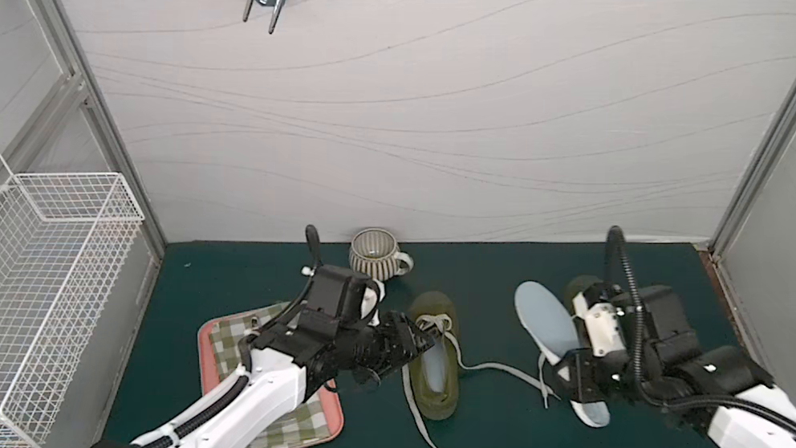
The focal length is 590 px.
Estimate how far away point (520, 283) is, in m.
0.877
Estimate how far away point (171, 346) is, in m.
1.065
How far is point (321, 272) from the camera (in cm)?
67.6
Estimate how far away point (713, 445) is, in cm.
55.8
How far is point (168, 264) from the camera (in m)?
1.214
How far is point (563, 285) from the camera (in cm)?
112.8
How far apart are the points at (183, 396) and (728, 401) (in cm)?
83.5
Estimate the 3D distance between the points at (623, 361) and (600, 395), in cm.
6.6
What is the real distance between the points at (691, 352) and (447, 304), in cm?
53.7
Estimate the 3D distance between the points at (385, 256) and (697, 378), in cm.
67.9
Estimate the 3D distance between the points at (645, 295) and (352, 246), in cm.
65.2
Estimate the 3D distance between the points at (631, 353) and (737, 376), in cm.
11.2
